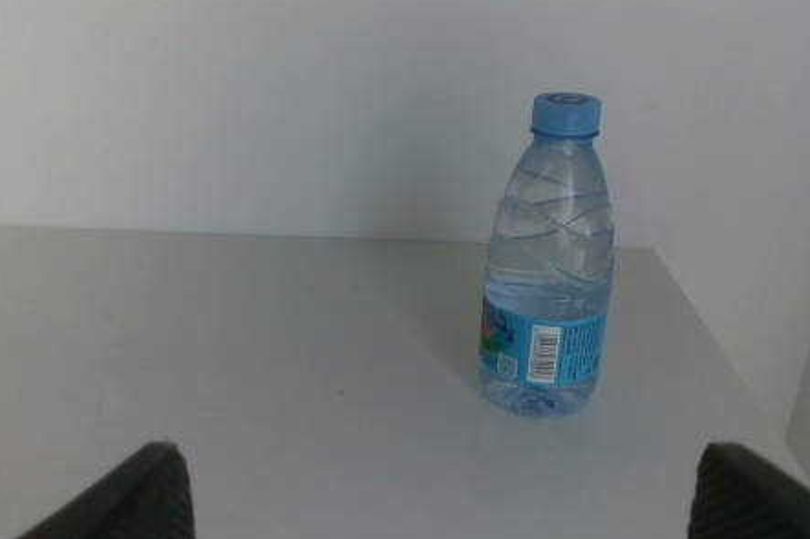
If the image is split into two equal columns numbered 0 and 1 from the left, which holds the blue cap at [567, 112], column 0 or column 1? column 1
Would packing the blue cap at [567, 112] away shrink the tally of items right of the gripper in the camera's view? yes
